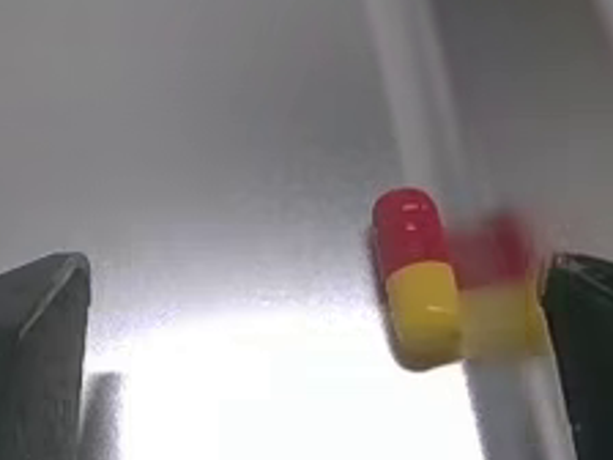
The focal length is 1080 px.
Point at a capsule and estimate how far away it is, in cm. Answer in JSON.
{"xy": [417, 269], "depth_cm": 11.7}
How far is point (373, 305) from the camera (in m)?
0.12
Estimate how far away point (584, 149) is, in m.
0.11
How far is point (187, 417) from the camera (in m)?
0.12
